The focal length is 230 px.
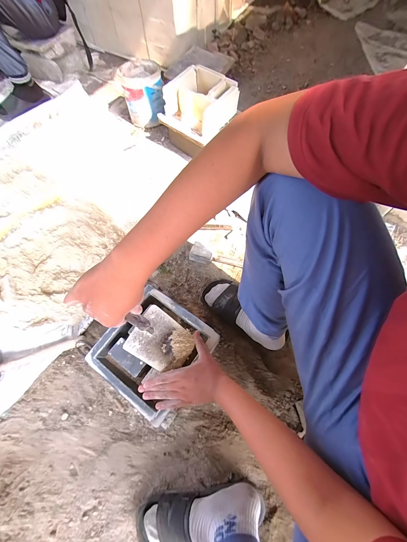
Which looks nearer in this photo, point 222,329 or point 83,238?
point 222,329

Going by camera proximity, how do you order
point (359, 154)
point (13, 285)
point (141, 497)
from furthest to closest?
point (13, 285) > point (141, 497) > point (359, 154)

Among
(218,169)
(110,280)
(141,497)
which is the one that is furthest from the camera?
(141,497)

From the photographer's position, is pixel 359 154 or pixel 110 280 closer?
pixel 359 154

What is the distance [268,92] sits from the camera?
3.719ft

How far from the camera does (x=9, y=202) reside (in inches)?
33.68

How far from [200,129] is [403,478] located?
0.99 m

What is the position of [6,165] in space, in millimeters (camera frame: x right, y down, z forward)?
(-786, -420, 908)

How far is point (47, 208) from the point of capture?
83.2 centimetres

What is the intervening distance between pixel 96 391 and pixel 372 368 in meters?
0.66

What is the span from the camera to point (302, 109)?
217 mm

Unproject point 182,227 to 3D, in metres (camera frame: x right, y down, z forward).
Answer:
(-0.028, -0.057, 0.294)

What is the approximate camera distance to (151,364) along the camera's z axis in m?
0.51

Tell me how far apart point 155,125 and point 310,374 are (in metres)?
1.11

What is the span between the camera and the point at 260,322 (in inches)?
21.15

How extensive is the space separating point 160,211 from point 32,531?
78.7 cm

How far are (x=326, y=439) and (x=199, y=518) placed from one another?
1.090 feet

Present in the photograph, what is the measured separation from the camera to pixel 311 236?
0.910 feet

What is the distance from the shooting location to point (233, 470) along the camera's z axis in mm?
563

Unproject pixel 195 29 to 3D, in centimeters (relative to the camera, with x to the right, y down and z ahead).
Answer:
(-3.6, -113.8, 107.2)

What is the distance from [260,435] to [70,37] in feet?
5.74

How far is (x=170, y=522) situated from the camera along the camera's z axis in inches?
18.97
